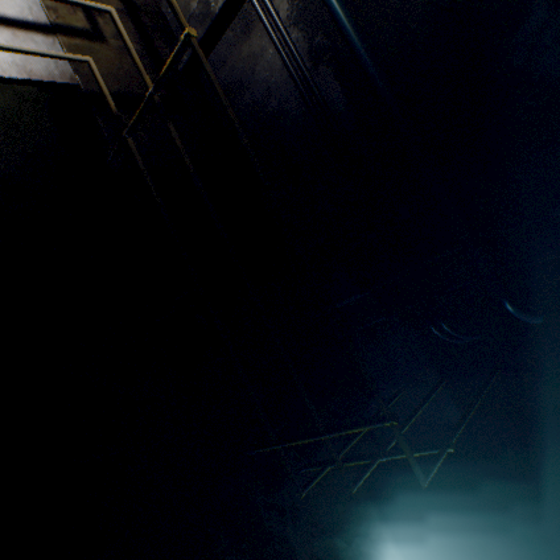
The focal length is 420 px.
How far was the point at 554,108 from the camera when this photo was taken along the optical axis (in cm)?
253

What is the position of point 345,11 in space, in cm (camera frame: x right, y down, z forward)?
(48, -199, 316)

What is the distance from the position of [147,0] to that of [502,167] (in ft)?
13.1

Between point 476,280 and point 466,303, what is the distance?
0.70 feet

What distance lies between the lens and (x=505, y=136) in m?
2.79

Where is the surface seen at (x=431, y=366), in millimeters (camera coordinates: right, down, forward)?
(1407, 809, 3985)

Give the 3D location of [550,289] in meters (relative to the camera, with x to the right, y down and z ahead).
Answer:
(2.03, 0.08, 3.24)

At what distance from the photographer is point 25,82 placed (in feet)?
10.3

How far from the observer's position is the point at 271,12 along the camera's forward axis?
359cm

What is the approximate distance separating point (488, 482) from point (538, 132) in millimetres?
3047

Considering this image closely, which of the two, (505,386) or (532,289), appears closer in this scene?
(532,289)

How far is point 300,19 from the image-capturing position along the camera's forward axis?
3.57 metres

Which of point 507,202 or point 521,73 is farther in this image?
point 507,202

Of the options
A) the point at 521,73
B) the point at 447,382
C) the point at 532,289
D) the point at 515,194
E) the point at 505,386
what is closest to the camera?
the point at 521,73

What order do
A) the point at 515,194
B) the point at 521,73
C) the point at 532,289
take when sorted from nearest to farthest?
the point at 521,73, the point at 515,194, the point at 532,289

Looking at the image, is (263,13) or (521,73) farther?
(263,13)

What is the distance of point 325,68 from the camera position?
353 centimetres

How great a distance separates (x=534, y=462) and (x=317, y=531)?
2154 mm

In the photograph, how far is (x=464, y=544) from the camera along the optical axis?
422 centimetres

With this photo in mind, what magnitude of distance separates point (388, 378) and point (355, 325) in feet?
2.35

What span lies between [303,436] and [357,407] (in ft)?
4.60

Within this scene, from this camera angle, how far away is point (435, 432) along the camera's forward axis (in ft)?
13.5

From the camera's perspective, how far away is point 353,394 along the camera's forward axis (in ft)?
13.2
